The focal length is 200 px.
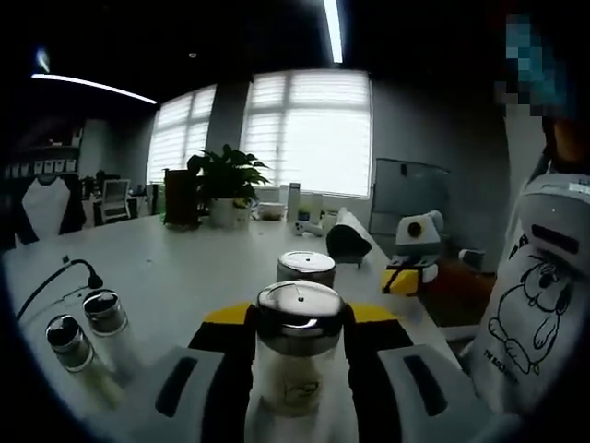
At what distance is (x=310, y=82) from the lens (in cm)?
221.8

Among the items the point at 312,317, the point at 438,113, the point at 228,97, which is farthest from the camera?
the point at 228,97

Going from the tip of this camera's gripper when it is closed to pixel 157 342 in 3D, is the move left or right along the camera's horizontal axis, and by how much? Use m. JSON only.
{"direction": "left", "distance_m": 0.175}

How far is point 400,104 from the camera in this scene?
1.951m

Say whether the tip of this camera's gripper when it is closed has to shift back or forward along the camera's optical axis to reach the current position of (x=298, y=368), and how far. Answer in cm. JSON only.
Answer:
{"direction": "back", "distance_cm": 3.6}

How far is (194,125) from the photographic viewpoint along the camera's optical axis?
105.89 inches

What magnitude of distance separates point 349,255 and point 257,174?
0.570m

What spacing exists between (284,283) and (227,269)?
325 mm

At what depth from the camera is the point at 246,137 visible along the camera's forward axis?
2.534 m

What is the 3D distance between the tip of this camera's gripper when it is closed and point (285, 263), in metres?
0.048

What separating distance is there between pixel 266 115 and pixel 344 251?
8.408 ft

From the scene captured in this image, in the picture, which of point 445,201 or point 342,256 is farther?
point 445,201

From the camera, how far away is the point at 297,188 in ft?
3.621

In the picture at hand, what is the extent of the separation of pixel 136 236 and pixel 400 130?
2.641 m

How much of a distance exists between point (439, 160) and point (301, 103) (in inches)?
76.92

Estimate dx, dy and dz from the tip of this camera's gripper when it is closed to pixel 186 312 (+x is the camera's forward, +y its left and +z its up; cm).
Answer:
(10.6, 17.0, -9.0)

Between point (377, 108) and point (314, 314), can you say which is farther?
point (377, 108)

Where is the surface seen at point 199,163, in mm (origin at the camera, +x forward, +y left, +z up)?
(760, 456, 249)

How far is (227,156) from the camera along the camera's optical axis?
816mm

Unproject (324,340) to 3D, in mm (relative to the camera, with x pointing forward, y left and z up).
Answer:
(90, -12, -65)

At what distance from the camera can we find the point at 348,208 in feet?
7.435

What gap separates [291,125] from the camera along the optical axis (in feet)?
7.770

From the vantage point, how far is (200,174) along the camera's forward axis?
77.8cm

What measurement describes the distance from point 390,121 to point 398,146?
0.344 metres

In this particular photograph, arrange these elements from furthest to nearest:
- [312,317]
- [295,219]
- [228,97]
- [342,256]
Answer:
[228,97]
[295,219]
[342,256]
[312,317]

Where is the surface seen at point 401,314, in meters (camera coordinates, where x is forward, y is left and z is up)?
(0.271, -0.173, -0.163)

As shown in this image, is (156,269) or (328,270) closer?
(328,270)
